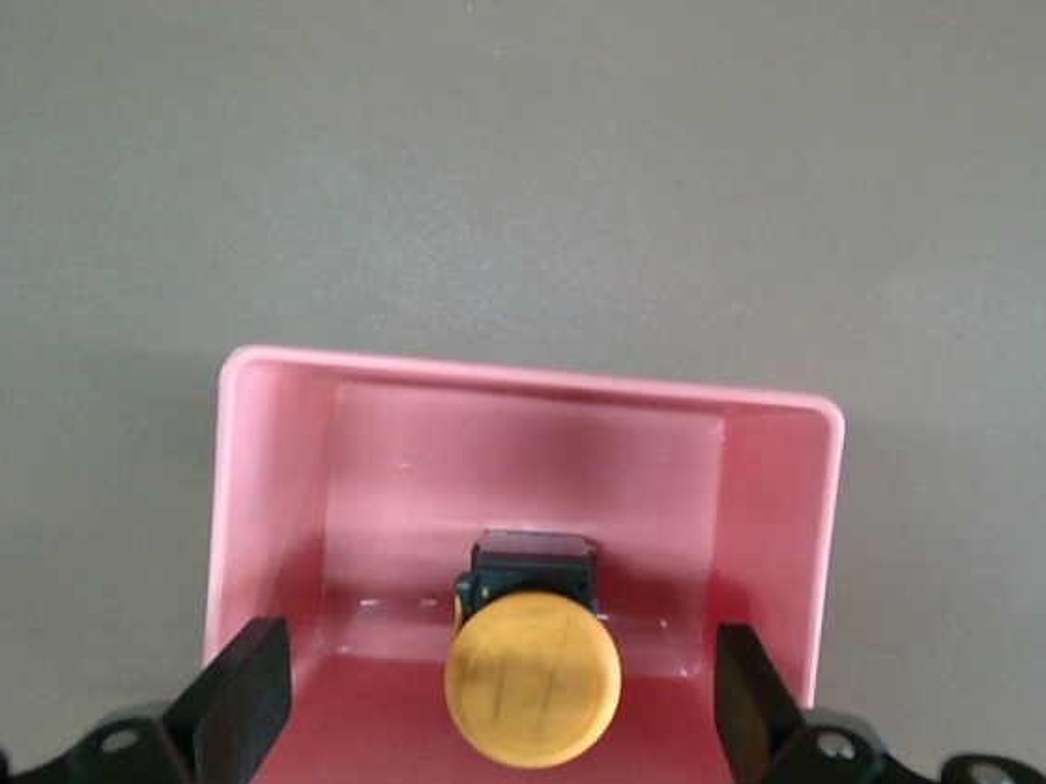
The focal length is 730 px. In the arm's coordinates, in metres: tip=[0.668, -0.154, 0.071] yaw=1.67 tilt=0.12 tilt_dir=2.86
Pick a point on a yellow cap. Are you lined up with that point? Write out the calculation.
Yellow cap: at (534, 674)
Going straight down, the gripper lands at: (509, 640)
Error right in the image ≈ 0.005 m
Error up in the image ≈ -0.004 m
Image right, in the arm's axes = (cos(yaw), sin(yaw)) = (cos(1.67), sin(1.67)) = (-0.099, 0.995)
Image up, in the arm's axes = (-sin(yaw), cos(yaw)) = (-0.995, -0.099)
Move = error right × image right + error up × image up = 0.005 × (-0.099, 0.995) + (-0.004) × (-0.995, -0.099) = (0.003, 0.005) m
Target = tip + move = (0.668, -0.154) + (0.003, 0.005) = (0.671, -0.149) m
Length of the move = √(0.003² + 0.005²) = 0.006 m
Lined up (within 0.02 m)? 0.006 < 0.02, so yes
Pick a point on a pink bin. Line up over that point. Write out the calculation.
Pink bin: at (367, 466)
Going straight down, the gripper lands at: (509, 640)
Error right in the image ≈ -0.047 m
Error up in the image ≈ 0.031 m
Image right, in the arm's axes = (cos(yaw), sin(yaw)) = (cos(1.67), sin(1.67)) = (-0.099, 0.995)
Image up, in the arm's axes = (-sin(yaw), cos(yaw)) = (-0.995, -0.099)
Move = error right × image right + error up × image up = -0.047 × (-0.099, 0.995) + 0.031 × (-0.995, -0.099) = (-0.026, -0.050) m
Target = tip + move = (0.668, -0.154) + (-0.026, -0.050) = (0.642, -0.204) m
Length of the move = √((-0.026)² + (-0.050)²) = 0.056 m
Already lined up (within 0.02 m)? 0.056 ≥ 0.02, so no
